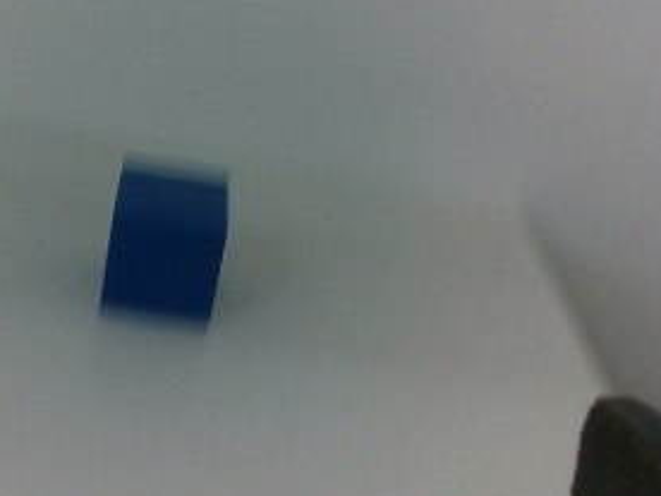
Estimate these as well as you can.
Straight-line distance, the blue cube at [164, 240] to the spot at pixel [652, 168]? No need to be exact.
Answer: The segment joining the blue cube at [164, 240] and the spot at pixel [652, 168] has a length of 34 cm.
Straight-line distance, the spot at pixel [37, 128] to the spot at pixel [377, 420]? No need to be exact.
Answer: The segment joining the spot at pixel [37, 128] and the spot at pixel [377, 420] has a length of 29 cm.
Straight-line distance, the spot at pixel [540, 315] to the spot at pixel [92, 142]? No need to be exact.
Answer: The segment joining the spot at pixel [540, 315] and the spot at pixel [92, 142] has a length of 27 cm.
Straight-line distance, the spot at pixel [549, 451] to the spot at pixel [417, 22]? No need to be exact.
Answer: The segment joining the spot at pixel [549, 451] and the spot at pixel [417, 22] has a length of 26 cm.
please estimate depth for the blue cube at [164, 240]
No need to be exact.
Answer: In camera coordinates, the blue cube at [164, 240] has a depth of 46 cm.
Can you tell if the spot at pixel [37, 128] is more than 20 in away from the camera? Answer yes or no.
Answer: yes
